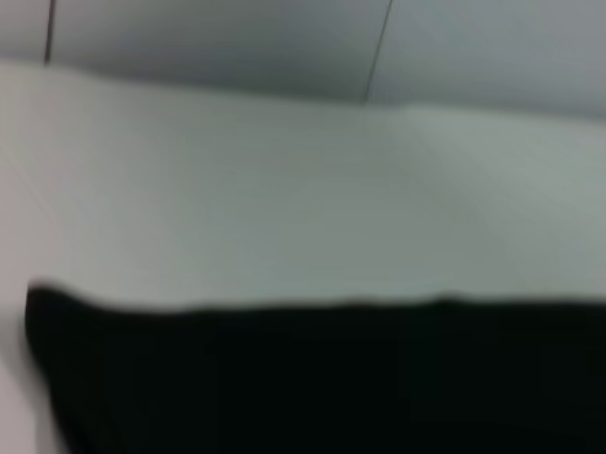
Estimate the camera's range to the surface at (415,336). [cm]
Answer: 46.6
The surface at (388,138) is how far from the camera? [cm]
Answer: 76.8
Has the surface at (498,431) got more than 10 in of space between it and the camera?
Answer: yes
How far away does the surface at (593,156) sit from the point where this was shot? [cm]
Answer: 85.8
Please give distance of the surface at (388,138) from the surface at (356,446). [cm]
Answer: 43.6
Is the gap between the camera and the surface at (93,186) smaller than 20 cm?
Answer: no
